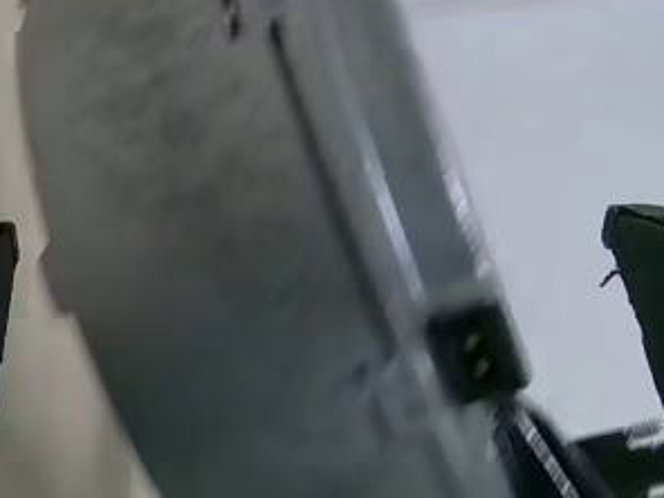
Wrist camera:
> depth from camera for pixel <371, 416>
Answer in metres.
About 0.09 metres from the camera.
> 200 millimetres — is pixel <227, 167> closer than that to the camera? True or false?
true
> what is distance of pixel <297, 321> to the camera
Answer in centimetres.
9 centimetres.
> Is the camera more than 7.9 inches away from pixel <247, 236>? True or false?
false
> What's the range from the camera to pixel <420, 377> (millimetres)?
It's about 91 millimetres away.
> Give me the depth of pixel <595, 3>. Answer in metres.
About 0.98 metres.
